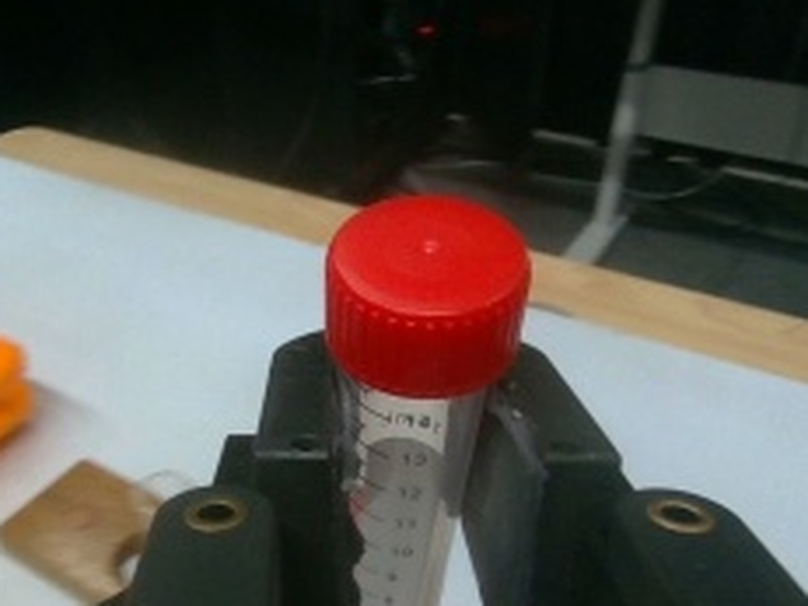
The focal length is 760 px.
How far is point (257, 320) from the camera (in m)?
0.441
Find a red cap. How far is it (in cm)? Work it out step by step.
Pixel: (428, 260)
Edge pixels: (428, 197), (428, 397)
Apparent size = 397 - 197 = 200 px
Actual size ~ 1.9 cm
Distance from the camera = focal length * actual size / apparent size = 760 * 1.9 / 200 = 7.2 cm
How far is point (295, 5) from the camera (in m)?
1.482
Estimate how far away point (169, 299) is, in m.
0.460
